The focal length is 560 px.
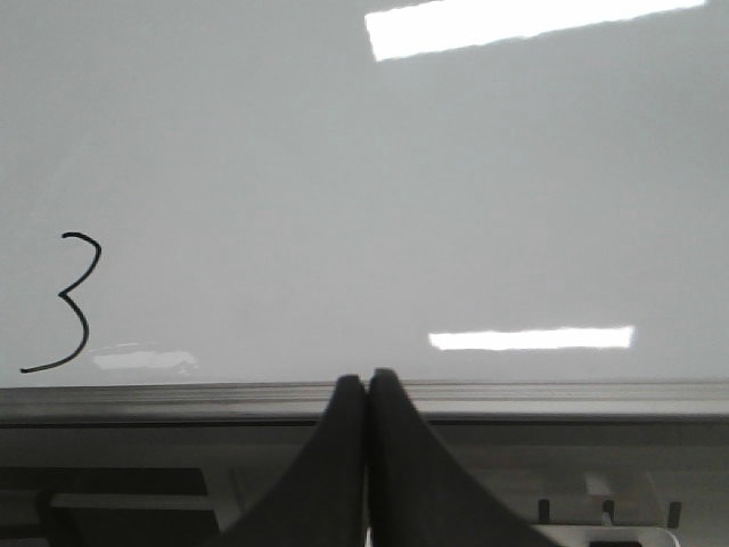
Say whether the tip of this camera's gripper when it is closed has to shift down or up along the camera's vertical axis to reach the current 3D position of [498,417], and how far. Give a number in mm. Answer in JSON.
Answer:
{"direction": "down", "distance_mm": 48}

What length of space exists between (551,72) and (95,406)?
32.5cm

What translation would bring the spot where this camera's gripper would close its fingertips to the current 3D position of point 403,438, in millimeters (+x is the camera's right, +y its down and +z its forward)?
(5, -4, -31)

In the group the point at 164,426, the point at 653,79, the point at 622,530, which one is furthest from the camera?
the point at 622,530

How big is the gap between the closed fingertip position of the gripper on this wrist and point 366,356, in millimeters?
190

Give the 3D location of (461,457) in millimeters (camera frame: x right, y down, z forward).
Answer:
(58, 122, 349)

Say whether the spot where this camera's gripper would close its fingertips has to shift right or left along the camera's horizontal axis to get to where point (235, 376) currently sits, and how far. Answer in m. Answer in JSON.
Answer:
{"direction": "left", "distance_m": 0.078}

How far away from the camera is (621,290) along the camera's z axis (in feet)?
0.939

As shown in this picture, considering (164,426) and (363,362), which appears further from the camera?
(164,426)

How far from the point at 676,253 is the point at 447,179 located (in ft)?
0.401

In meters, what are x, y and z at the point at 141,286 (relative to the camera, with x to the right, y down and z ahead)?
(-0.139, 0.015, 0.343)

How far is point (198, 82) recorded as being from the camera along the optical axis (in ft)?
1.166

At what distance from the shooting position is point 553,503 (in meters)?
0.358

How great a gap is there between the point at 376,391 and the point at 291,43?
29.3 cm

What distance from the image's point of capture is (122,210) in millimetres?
355

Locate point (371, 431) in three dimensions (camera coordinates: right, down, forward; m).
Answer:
(0.000, 0.027, 0.090)

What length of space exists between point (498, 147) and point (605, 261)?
8.3cm

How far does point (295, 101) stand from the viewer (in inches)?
13.36

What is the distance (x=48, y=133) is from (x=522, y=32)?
0.308 m

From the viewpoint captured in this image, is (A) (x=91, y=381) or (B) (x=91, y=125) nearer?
(A) (x=91, y=381)

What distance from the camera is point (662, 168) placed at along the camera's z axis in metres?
0.290

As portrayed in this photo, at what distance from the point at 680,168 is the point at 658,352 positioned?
95mm

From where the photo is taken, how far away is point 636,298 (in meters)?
0.284

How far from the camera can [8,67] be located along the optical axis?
39.1cm

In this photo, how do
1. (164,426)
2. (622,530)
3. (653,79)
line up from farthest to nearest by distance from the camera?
(622,530) → (164,426) → (653,79)

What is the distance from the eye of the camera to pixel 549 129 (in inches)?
11.99
